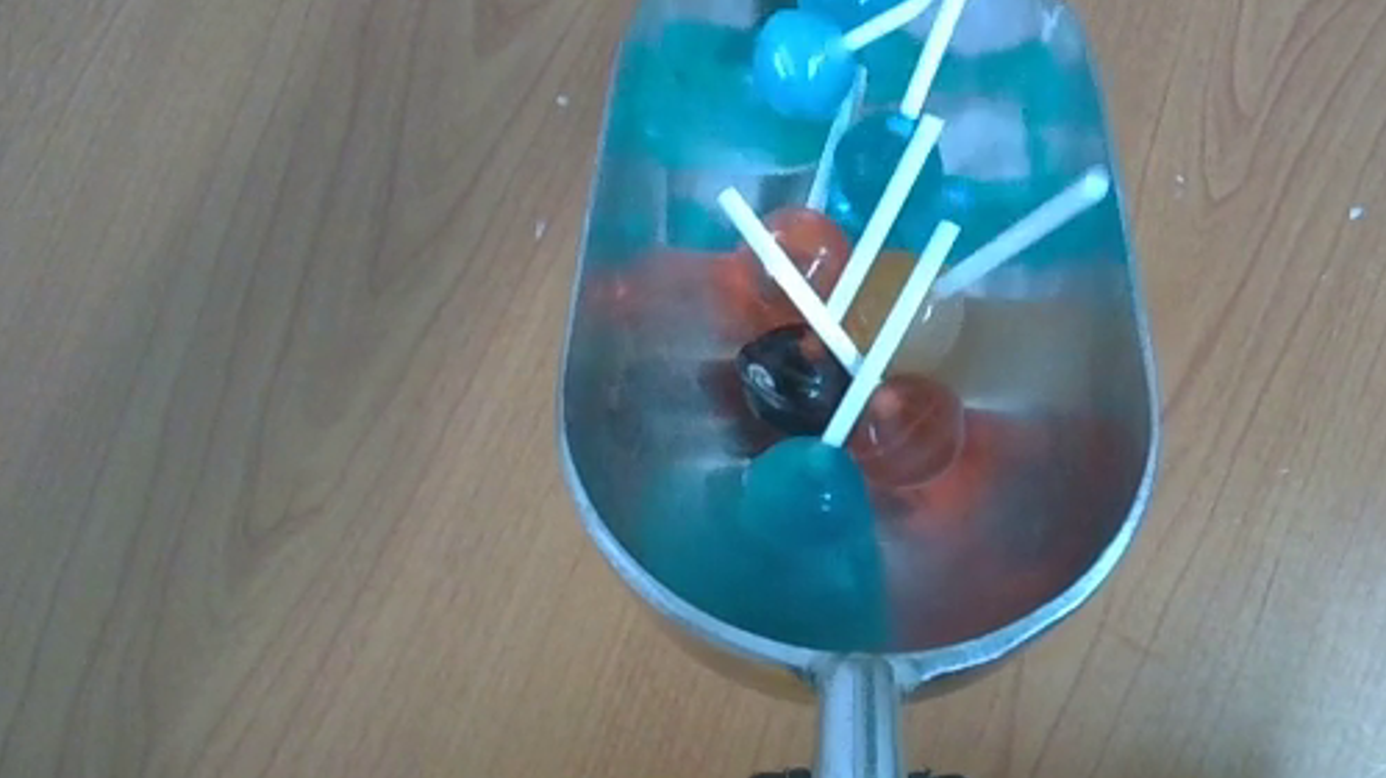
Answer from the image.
Camera-to-round blue candy at pixel (804,68) range? A rough figure will do.
=> approx. 14 cm
narrower than 2.9 cm, the round blue candy at pixel (804,68)?
=> yes
